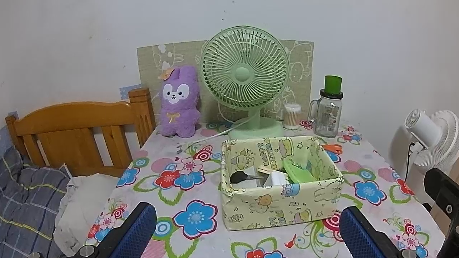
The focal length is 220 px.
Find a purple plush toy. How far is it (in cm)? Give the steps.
Position in the image: (178, 102)
Edge pixels: (160, 101), (198, 101)
Apparent size = 198 - 160 = 38 px
Physical size: about 11.9 cm
Distance from the camera = focal length * physical size / apparent size = 220 * 11.9 / 38 = 68.9 cm
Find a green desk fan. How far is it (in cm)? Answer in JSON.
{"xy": [244, 77], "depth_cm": 49.3}
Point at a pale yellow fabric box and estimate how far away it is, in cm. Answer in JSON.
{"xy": [280, 206], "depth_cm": 33.5}
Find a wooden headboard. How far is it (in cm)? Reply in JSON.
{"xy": [75, 131], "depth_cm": 72.4}
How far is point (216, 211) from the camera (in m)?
0.40
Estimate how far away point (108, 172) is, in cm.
81.4
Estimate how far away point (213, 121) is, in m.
0.77
